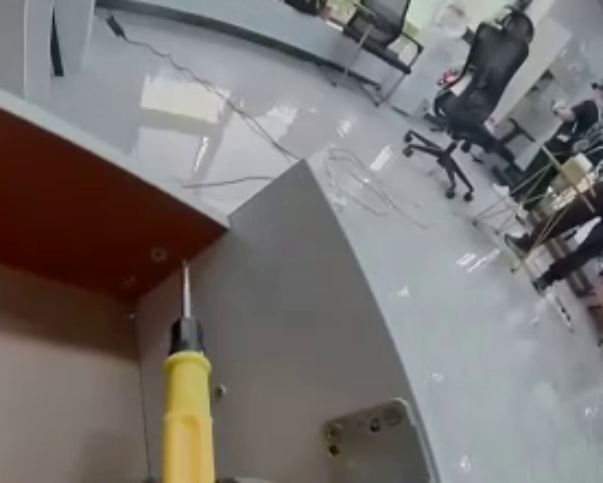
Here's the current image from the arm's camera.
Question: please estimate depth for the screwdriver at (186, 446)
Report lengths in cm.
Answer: 9.3cm

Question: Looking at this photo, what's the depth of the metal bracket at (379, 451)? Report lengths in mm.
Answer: 104mm

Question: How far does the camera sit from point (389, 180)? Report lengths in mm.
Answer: 1932mm

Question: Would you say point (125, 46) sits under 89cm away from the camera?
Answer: No

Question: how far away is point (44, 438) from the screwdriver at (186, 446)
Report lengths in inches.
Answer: 3.5in

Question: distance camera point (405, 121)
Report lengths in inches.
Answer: 131.5in

